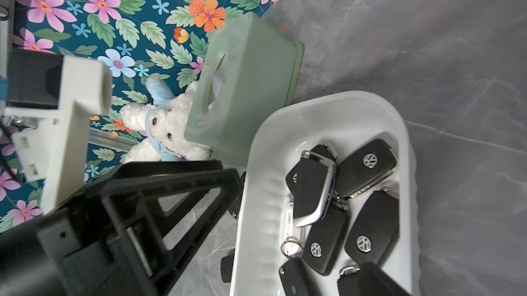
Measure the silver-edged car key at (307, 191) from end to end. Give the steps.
Real span ≈ 7.3 cm
Edge pixels: (299, 226), (316, 155)
Apparent span = sqrt((316 - 299)^2 + (226 - 155)^2) = 73 px
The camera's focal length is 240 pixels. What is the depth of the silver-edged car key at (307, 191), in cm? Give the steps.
Depth = focal length * real span / apparent span = 240 * 7.3 / 73 = 24.0 cm
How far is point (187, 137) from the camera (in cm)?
34.8
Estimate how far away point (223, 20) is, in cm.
49.9
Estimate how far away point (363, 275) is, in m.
0.090
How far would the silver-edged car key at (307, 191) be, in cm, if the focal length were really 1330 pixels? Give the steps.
Depth = focal length * real span / apparent span = 1330 * 7.3 / 73 = 133.0 cm
